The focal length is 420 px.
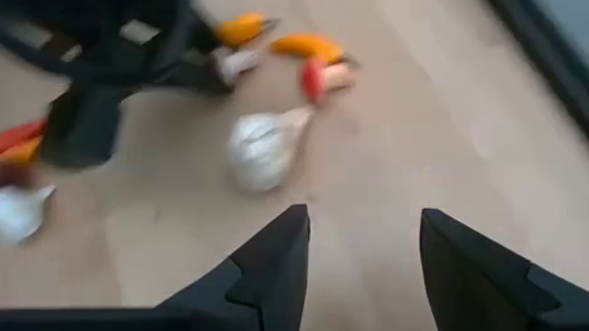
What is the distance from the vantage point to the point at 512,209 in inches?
9.33

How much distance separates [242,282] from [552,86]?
260 mm

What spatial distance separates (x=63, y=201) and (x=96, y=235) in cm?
3.6

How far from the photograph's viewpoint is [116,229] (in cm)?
28.6

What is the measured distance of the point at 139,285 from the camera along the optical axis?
0.272 meters

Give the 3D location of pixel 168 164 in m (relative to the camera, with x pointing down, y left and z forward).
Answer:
(-0.001, 0.085, 0.292)

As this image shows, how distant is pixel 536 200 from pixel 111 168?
278 millimetres

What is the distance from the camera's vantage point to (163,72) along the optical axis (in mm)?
228

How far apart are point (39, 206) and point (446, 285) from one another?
0.280 metres

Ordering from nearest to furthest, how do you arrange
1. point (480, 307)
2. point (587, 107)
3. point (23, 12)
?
point (480, 307), point (23, 12), point (587, 107)

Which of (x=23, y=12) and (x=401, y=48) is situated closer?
(x=23, y=12)

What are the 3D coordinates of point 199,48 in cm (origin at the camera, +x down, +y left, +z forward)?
(-7.9, 6.4, 28.5)

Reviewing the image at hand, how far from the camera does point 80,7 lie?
8.04 inches

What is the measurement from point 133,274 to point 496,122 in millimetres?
249

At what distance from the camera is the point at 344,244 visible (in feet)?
0.829

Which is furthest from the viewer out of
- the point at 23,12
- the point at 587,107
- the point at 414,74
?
the point at 414,74

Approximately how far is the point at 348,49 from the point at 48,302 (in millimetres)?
257

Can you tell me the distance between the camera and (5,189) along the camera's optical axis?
0.279m

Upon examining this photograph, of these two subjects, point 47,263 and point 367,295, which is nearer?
point 367,295

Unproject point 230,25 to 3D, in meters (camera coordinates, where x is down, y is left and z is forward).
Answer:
(-0.100, 0.045, 0.298)

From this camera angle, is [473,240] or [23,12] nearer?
[473,240]

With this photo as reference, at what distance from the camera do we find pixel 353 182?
26.1 cm

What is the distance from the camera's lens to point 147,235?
0.281 metres
